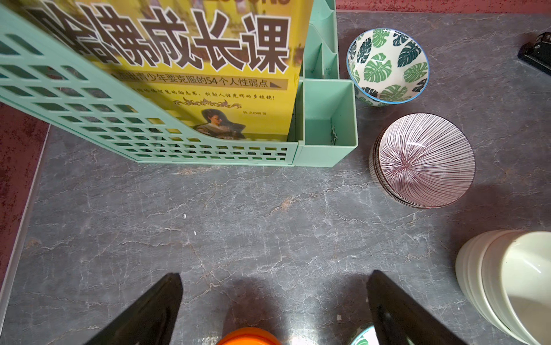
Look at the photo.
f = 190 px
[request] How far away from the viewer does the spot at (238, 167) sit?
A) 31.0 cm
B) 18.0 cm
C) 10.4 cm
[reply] A)
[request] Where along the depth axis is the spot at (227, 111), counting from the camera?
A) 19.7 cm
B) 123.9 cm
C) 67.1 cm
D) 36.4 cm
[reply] A)
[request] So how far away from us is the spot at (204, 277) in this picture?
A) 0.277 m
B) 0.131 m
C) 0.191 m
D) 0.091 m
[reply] A)
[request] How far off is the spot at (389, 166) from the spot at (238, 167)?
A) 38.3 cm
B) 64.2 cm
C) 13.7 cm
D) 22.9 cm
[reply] D)
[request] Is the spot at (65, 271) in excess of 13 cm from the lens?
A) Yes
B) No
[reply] A)
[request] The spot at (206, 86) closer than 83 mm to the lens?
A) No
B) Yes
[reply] A)
